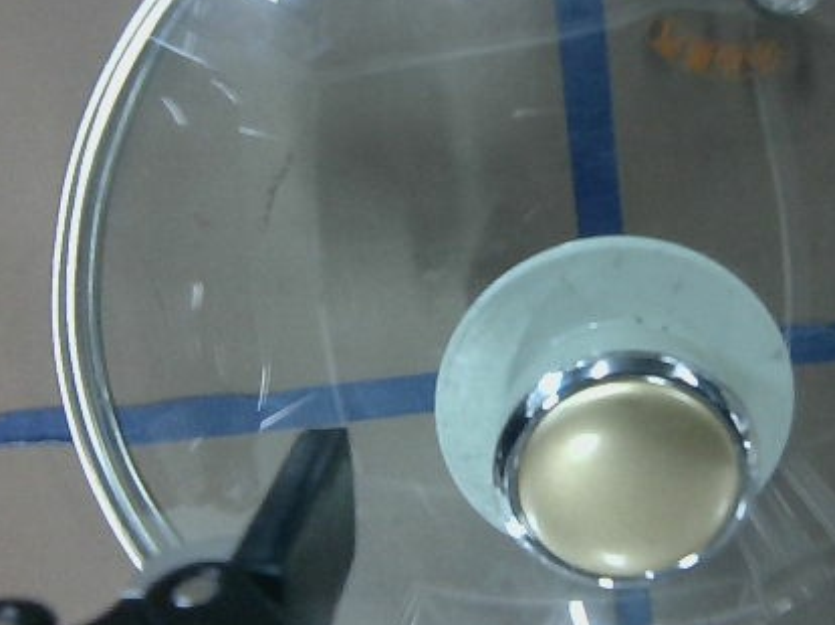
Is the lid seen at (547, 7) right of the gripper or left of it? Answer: left
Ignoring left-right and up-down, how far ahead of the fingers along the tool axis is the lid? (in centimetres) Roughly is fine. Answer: roughly 5 centimeters
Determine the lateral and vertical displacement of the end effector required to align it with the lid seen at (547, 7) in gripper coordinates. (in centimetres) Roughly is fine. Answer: 1 centimeter to the left, 7 centimeters up
